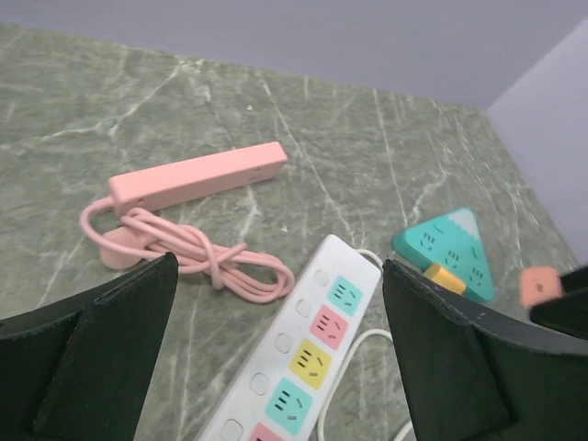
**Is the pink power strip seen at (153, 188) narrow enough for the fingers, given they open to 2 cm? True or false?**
false

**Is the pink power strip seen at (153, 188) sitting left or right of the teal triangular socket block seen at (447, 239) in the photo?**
left

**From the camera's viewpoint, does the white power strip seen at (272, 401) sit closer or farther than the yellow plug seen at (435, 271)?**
closer

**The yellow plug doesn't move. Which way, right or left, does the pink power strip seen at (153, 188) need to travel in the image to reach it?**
right

